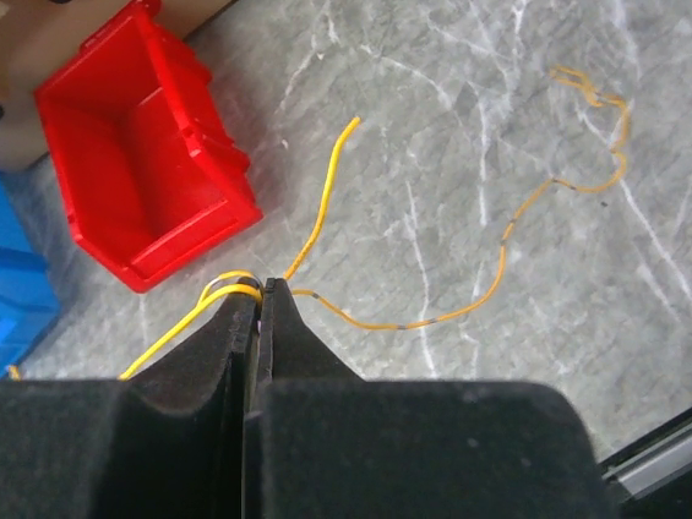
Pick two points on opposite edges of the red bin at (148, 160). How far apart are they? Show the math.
Physical size ≈ 18.4 cm
Opposite edges: (78, 54), (203, 252)
Size in pixels = √((203 - 78)² + (252 - 54)²) = 234 px
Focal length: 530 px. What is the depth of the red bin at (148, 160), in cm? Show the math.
Distance = focal length · physical size / size in pixels = 530 · 18.4 / 234 = 41.7 cm
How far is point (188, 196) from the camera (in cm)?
43.5
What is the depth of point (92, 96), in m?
0.443
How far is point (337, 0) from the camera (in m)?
0.406
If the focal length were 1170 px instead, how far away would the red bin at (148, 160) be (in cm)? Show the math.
Distance = focal length · physical size / size in pixels = 1170 · 18.4 / 234 = 92.0 cm
